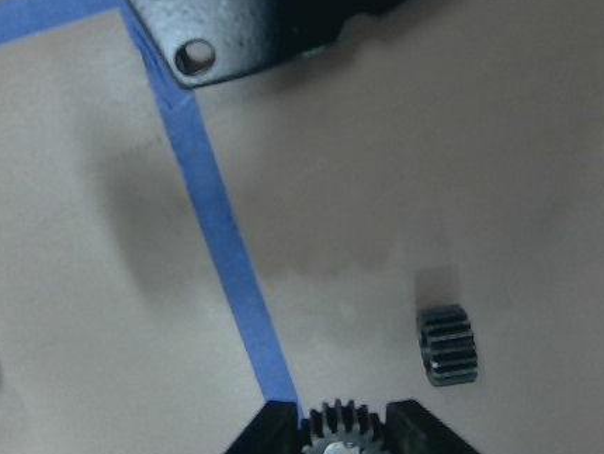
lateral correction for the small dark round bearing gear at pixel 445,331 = 30 millimeters to the right
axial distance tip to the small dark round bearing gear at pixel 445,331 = 20 millimeters
